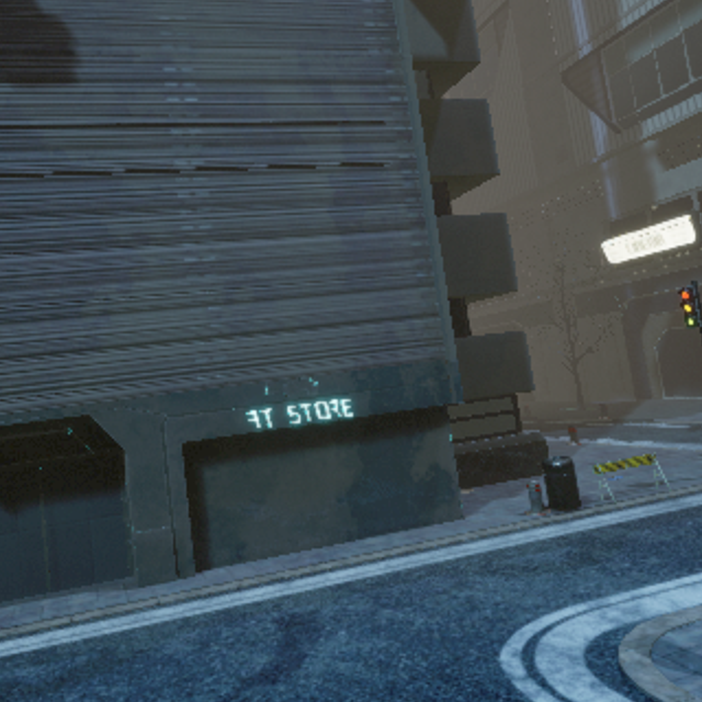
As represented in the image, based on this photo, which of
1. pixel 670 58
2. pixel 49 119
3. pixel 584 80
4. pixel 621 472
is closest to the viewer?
pixel 49 119

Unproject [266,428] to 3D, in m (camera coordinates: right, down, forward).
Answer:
(-1.52, 1.32, 12.21)

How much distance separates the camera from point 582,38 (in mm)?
35741

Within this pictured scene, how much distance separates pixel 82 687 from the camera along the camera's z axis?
7.64 meters

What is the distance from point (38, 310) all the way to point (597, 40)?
1291 inches

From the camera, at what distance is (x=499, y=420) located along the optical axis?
59.1 feet

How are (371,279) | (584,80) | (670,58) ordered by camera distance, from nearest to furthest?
(371,279), (670,58), (584,80)

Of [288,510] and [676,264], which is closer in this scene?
[288,510]

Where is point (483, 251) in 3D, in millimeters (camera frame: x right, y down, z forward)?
(3194, -2526, 17689)

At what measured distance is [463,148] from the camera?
17.7 meters

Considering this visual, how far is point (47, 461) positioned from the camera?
11.5 m

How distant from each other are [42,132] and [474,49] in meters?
11.6

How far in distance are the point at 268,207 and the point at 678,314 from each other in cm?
2595

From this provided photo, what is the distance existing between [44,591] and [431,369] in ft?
25.5

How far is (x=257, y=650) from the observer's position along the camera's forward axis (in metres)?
8.26

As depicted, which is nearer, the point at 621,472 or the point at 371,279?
the point at 371,279

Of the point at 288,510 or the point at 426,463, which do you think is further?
the point at 426,463

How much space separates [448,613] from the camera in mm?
8907

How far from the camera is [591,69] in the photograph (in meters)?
36.2

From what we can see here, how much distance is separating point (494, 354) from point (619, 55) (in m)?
24.2

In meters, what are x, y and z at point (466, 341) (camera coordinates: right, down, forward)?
(2.68, -0.29, 17.30)

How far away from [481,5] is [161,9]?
3614cm

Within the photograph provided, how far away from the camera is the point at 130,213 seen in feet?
38.0
